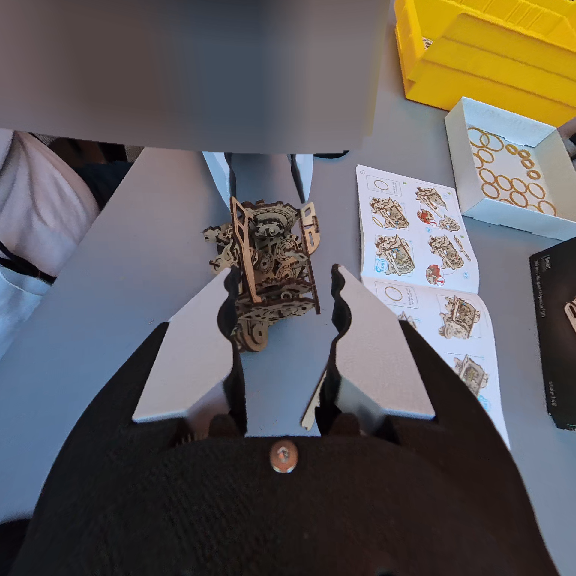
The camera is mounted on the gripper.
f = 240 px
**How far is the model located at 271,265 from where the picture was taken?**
0.169 m.

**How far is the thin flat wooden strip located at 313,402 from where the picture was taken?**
0.199 m.

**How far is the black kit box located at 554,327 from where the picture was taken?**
0.258 m.

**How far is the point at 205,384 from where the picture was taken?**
0.069 m.

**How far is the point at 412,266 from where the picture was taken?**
0.260 m.

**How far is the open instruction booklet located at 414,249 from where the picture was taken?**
0.267 m.

